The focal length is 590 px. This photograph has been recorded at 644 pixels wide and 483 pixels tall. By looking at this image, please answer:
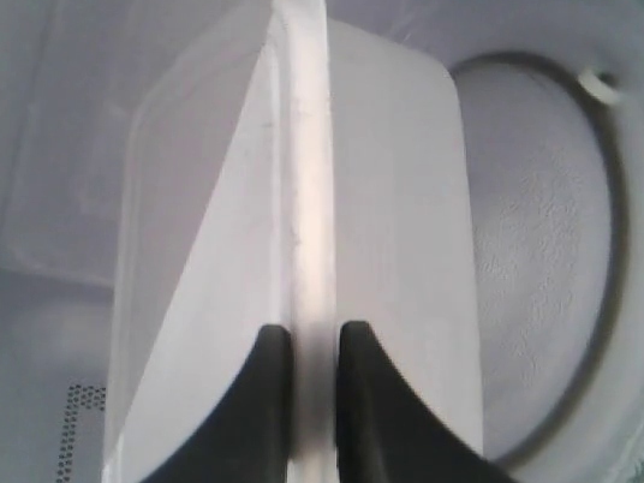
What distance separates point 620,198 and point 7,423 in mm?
297

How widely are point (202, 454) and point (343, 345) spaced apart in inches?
1.41

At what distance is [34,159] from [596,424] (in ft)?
1.05

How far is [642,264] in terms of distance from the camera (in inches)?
6.51

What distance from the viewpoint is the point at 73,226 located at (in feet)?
1.23

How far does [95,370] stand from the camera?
0.35m

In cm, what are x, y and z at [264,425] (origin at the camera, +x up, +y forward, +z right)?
(-2.4, 8.0, -0.8)

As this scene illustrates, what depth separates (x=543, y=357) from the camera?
189mm

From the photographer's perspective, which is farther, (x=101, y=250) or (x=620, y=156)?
(x=101, y=250)

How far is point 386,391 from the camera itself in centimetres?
9.0

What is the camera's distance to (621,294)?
0.17m

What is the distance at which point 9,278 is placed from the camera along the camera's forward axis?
1.217 ft

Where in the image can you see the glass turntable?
[558, 294]

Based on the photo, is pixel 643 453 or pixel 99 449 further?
pixel 99 449

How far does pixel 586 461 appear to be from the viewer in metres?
0.17

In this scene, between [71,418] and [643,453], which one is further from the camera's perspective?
[71,418]

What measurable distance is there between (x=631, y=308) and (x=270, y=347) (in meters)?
0.11

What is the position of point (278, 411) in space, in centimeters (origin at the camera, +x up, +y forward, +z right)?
(-2.4, 8.5, -0.6)
